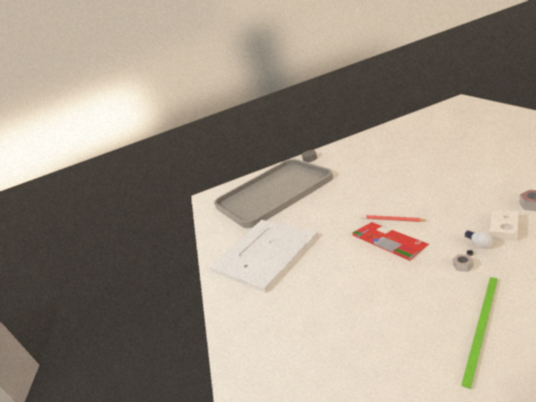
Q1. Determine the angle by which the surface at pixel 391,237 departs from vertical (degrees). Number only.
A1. 82

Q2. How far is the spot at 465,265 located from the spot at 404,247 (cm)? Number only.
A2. 11

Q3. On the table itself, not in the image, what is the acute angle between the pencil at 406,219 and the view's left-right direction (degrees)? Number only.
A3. 31

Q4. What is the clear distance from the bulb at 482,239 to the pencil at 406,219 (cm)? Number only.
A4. 8

